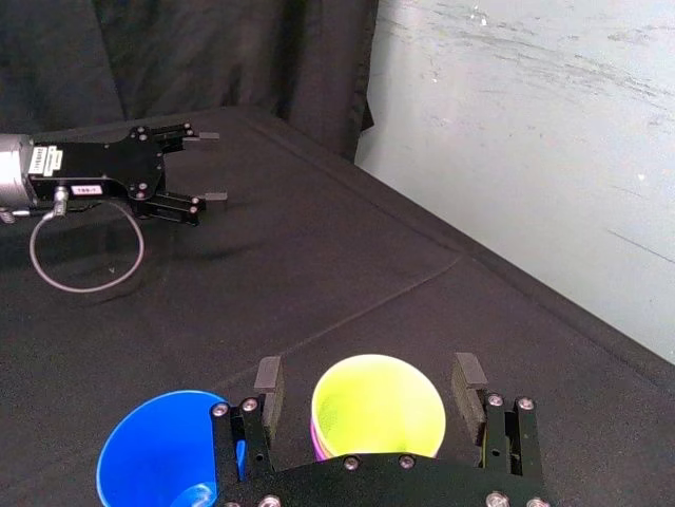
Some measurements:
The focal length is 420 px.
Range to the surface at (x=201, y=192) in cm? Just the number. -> 53.5
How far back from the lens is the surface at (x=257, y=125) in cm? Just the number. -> 73.4
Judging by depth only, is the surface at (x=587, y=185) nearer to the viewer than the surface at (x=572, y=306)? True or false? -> false
